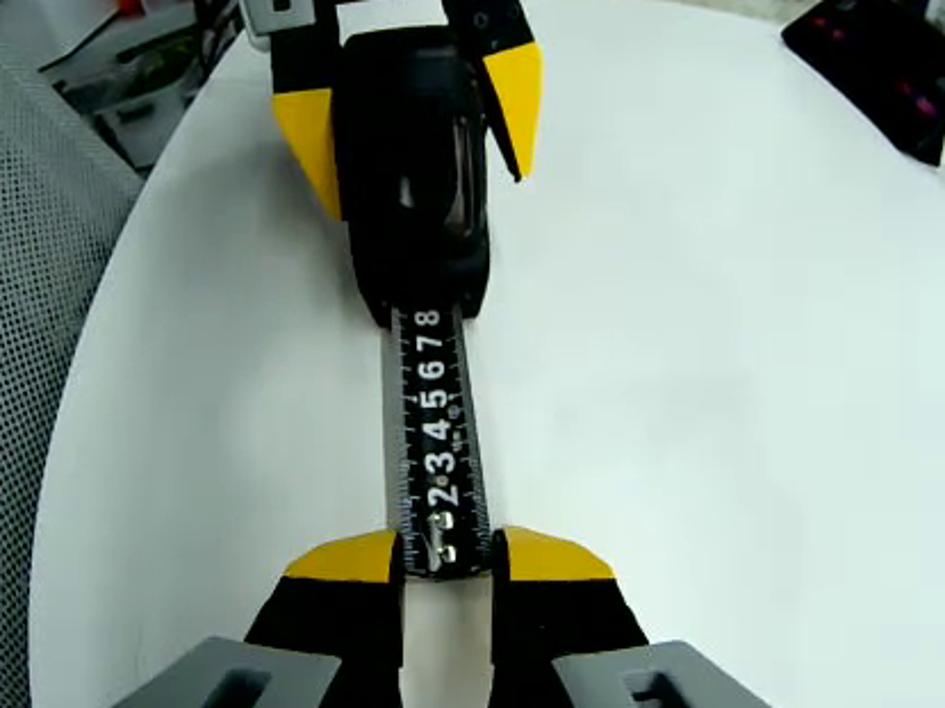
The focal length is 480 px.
How wide is the tape measure, so I know how far to open the claw? Answer: 0.9 inches
